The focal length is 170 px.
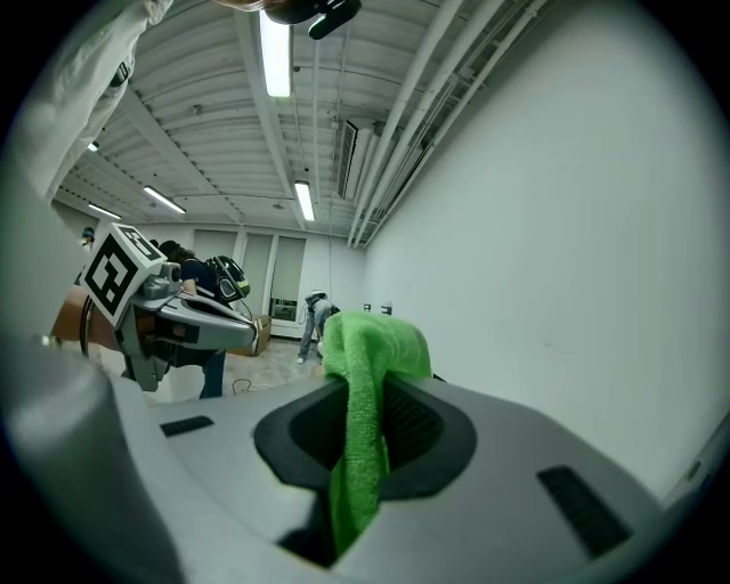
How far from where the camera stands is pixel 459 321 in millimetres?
872

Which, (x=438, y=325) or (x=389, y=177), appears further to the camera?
(x=389, y=177)

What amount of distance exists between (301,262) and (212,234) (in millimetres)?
2531

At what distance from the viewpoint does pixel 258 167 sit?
6.032ft

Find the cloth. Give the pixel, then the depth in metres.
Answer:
(365, 400), 0.090 metres

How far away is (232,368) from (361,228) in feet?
9.805

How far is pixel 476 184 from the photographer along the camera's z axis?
31.60 inches

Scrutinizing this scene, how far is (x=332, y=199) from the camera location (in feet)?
8.884

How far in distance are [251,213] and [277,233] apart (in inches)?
30.01

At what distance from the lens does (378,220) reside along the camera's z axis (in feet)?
9.311

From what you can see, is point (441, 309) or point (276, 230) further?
point (276, 230)

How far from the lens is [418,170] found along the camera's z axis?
143.9 cm

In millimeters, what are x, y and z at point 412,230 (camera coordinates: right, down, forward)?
(432, -555, 1628)

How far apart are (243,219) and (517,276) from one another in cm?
468.1

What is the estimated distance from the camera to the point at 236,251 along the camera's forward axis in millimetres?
3442

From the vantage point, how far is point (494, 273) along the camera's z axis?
2.213ft

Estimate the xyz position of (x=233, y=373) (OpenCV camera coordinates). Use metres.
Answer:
(-1.697, 1.086, 1.694)

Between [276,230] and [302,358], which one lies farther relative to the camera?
[276,230]
